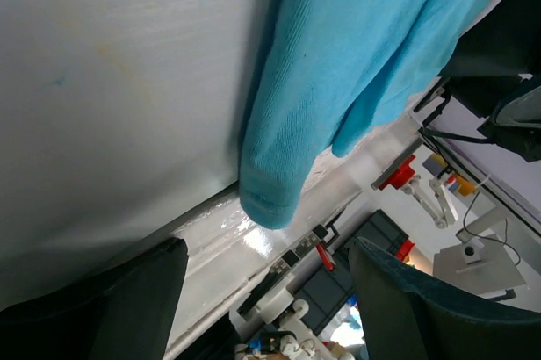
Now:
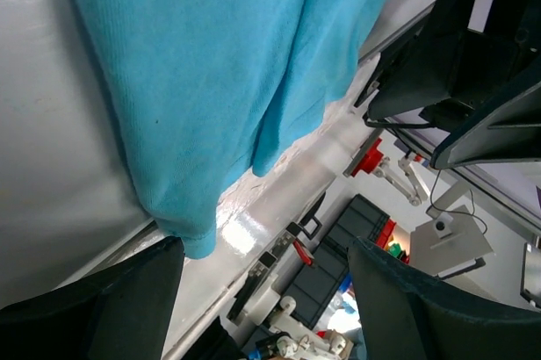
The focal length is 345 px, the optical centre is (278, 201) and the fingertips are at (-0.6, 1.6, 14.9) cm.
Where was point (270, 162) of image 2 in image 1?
[353, 142]
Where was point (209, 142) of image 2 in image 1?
[321, 101]
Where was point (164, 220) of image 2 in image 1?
[254, 180]
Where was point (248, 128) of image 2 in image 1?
[350, 99]
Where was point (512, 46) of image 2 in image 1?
out of view
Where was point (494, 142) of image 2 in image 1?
out of view
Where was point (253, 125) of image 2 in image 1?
[353, 97]
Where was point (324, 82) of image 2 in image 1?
[418, 70]
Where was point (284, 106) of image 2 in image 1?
[390, 81]
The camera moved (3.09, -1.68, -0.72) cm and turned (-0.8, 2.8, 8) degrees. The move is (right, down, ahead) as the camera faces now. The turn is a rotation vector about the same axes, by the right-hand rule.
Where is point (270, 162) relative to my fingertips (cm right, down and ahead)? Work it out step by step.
Same point in image 1: (353, 142)
Lens distortion: small
Corrected for the turn = (353, 142) rotated by (0.8, -2.8, -8) degrees = (327, 129)
Parallax in x = 327 − 270 = 57 px
Pixels from centre = 327 − 278 = 49 px
Depth = (focal length × move right − pixels from centre × move ahead) / parallax = (345 × 3.09 − 49 × (-0.72)) / 57 = (1066.05 − (-35.28)) / 57 = 1101.33 / 57 = 19.3 cm
Right of the camera = (x − centre x) × depth / focal length = (270 − 278) × 19.3 / 345 = -0.4 cm
Down from the camera = (y − centre y) × depth / focal length = (162 − 201) × 19.3 / 345 = -2.2 cm
Offset = (right, down, depth) − fingertips = (-0.4, -2.2, 19.3) − (-0.6, 1.6, 14.9) = (0.2, -3.8, 4.4) cm
Between the fingers? no
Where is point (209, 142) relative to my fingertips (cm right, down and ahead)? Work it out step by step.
Same point in image 1: (321, 101)
Lens distortion: small
Corrected for the turn = (321, 101) rotated by (0.8, -2.8, -8) degrees = (290, 92)
Parallax in x = 290 − 209 = 81 px
Pixels from centre = 290 − 278 = 12 px
Depth = (focal length × move right − pixels from centre × move ahead) / parallax = (345 × 3.09 − 12 × (-0.72)) / 81 = (1066.05 − (-8.64)) / 81 = 1074.69 / 81 = 13.3 cm
Right of the camera = (x − centre x) × depth / focal length = (209 − 278) × 13.3 / 345 = -2.7 cm
Down from the camera = (y − centre y) × depth / focal length = (142 − 201) × 13.3 / 345 = -2.3 cm
Offset = (right, down, depth) − fingertips = (-2.7, -2.3, 13.3) − (-0.6, 1.6, 14.9) = (-2.1, -3.9, -1.6) cm
Between the fingers? no
